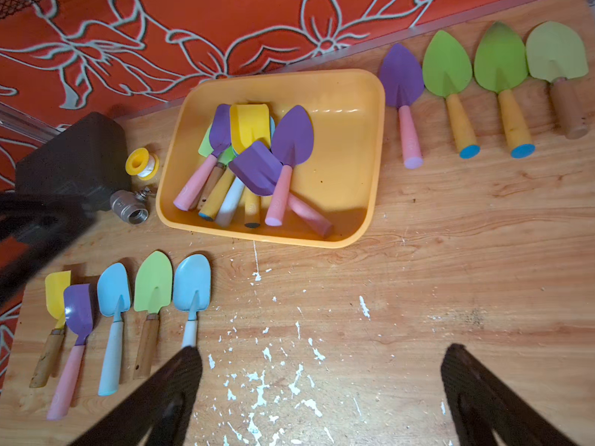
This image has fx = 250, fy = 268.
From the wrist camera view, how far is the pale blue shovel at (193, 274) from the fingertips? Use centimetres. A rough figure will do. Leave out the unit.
41
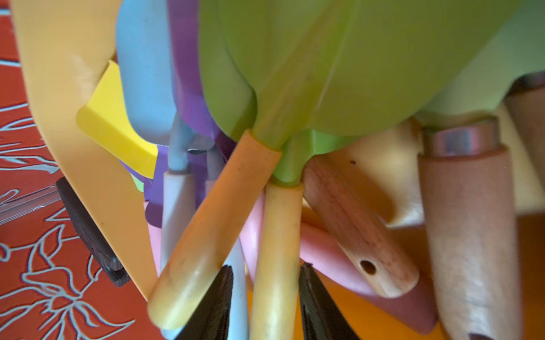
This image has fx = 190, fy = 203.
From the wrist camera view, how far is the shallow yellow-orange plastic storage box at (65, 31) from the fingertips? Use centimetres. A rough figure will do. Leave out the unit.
17
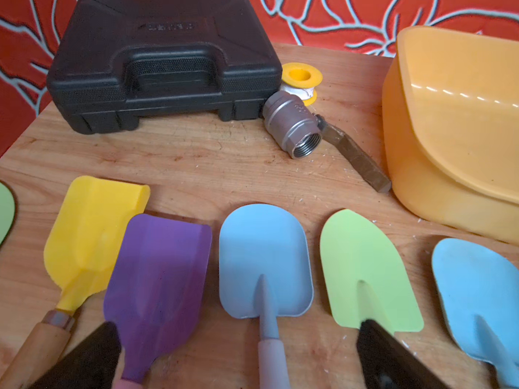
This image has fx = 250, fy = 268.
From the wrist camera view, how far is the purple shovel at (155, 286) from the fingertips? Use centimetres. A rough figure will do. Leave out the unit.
10
